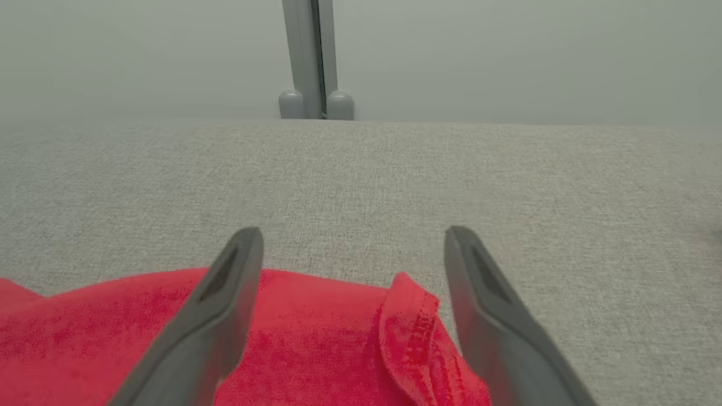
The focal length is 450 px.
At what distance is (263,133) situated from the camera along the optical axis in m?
0.321

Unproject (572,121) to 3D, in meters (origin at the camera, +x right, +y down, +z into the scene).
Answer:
(0.287, -0.111, 0.620)

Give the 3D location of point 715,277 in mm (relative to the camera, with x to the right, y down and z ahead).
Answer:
(155, 33, 199)

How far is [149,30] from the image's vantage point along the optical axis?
0.598m

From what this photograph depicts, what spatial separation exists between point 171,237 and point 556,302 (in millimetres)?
178

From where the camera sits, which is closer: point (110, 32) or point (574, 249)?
point (574, 249)

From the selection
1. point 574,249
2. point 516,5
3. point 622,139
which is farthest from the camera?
point 516,5

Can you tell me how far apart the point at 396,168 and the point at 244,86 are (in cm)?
44.0

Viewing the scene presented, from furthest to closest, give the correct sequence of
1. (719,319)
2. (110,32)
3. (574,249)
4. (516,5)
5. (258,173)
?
(110,32)
(516,5)
(258,173)
(574,249)
(719,319)

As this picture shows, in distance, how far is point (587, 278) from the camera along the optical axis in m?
0.199

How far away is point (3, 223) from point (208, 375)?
23.0 cm

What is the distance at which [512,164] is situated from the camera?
27.7 centimetres

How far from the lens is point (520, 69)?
582 mm

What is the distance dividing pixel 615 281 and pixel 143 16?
24.57 inches

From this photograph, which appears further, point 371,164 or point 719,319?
point 371,164

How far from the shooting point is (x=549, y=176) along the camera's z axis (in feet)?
0.864

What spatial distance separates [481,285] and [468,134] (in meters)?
0.245

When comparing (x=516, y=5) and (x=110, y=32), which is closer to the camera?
(x=516, y=5)

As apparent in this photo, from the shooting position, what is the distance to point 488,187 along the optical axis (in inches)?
9.99

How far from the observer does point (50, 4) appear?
23.01 inches

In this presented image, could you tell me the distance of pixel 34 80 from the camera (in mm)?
662

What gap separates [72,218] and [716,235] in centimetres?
32.5

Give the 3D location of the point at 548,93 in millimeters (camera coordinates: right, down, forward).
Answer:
(246, -144, 599)
